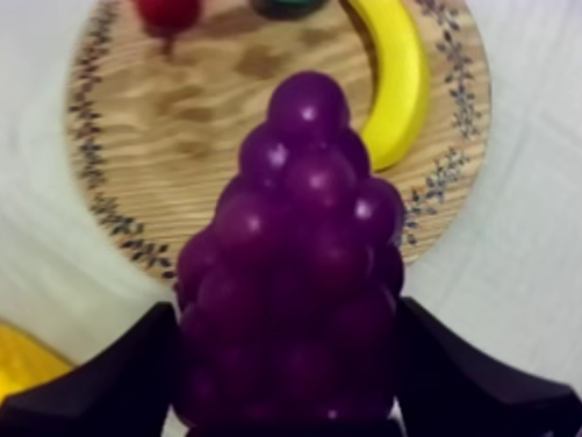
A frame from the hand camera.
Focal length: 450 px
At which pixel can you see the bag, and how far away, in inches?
I don't see the bag anywhere in the frame.
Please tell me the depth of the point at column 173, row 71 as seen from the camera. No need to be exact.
13 in, roughly.
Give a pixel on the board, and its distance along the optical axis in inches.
column 150, row 127, 13 in
